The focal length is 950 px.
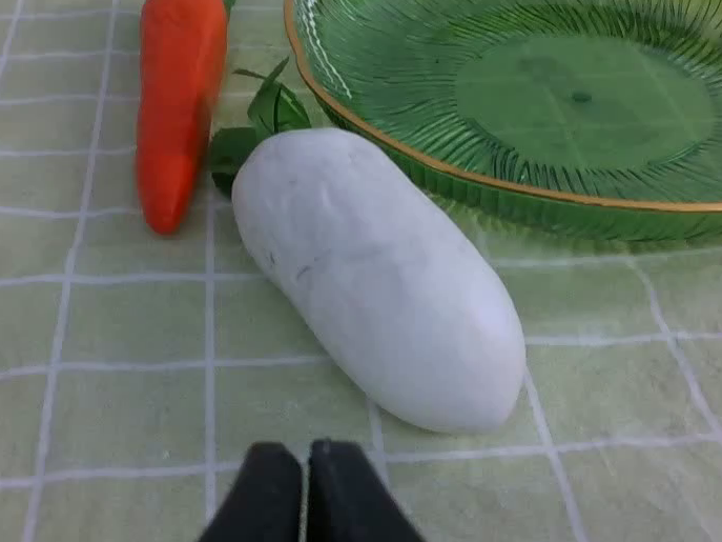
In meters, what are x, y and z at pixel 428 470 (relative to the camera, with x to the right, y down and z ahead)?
(0.018, 0.055, 0.263)

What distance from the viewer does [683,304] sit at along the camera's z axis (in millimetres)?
317

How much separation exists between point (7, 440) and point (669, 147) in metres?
0.268

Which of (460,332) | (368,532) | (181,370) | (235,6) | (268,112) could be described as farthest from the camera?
(235,6)

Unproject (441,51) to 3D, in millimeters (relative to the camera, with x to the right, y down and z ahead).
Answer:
(36, -98, 428)

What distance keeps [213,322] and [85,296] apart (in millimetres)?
45

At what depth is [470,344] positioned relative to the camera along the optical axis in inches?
9.77

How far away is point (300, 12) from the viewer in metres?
0.386

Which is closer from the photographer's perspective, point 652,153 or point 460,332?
point 460,332

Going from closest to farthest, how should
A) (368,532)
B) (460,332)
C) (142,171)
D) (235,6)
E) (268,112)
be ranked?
(368,532) → (460,332) → (142,171) → (268,112) → (235,6)

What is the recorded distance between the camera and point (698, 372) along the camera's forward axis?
11.63 inches

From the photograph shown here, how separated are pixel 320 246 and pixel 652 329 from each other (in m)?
0.114

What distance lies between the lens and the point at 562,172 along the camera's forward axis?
1.201ft

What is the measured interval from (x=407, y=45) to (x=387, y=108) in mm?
51

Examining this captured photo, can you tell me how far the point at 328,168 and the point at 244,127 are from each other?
113 millimetres

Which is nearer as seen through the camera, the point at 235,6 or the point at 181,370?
the point at 181,370

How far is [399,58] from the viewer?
0.418 m

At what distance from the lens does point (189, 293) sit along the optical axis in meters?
0.310

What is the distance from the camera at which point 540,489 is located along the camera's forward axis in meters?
0.260

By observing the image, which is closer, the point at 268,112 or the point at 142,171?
the point at 142,171

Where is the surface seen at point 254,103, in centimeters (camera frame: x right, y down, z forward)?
(-4.3, -6.8, 38.6)

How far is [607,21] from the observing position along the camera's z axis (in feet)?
1.484

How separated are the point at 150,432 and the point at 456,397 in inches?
3.45
